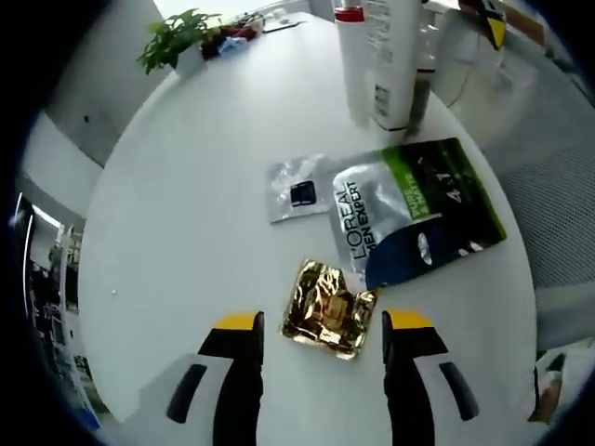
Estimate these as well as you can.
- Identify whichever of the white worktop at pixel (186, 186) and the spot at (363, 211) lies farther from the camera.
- The white worktop at pixel (186, 186) lies farther out.
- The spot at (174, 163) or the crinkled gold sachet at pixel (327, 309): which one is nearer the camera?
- The crinkled gold sachet at pixel (327, 309) is closest.
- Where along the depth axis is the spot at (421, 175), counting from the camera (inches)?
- 6.0 inches or so.
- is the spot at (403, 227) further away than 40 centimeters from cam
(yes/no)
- no
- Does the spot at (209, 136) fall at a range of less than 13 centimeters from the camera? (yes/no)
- no
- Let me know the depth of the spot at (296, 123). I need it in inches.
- Depth: 8.2 inches.
